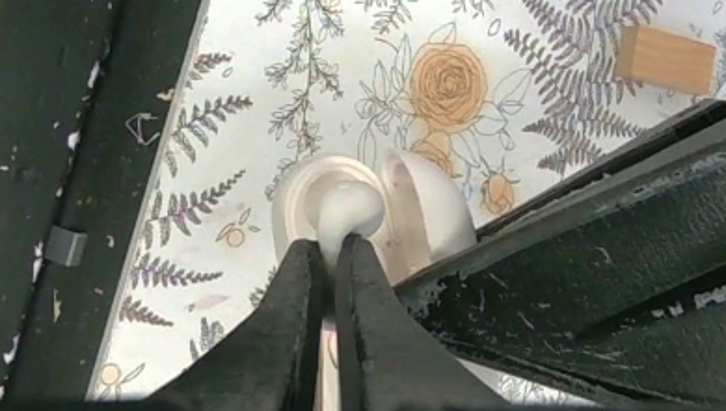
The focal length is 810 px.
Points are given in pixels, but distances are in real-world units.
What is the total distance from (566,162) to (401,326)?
30.9 centimetres

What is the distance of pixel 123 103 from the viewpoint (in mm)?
313

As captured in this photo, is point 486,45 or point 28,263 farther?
point 486,45

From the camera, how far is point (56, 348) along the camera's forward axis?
316 millimetres

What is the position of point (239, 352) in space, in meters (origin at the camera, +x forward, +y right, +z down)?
(0.091, -0.014, 0.016)

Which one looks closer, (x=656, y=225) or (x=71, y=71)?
(x=656, y=225)

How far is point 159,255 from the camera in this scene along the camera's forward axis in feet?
1.056

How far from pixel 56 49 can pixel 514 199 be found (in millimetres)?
214

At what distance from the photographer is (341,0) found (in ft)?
1.108

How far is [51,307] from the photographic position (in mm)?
311

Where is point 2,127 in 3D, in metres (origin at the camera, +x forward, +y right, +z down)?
(0.292, -0.134, -0.029)

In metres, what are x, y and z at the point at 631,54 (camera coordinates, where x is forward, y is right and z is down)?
(0.386, 0.128, -0.073)

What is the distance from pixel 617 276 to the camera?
147mm

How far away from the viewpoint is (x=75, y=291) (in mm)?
316

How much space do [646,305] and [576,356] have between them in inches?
0.63

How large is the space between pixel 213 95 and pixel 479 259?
196 mm

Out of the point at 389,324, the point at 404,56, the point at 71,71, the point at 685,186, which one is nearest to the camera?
the point at 389,324

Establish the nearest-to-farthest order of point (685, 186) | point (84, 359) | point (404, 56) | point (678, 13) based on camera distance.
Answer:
point (685, 186) → point (84, 359) → point (404, 56) → point (678, 13)

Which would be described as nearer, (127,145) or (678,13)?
(127,145)

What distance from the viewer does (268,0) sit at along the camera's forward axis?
0.325 m

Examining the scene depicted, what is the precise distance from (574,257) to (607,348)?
0.71 inches

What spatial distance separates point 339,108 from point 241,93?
0.044m

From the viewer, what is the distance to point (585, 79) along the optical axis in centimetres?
39.0
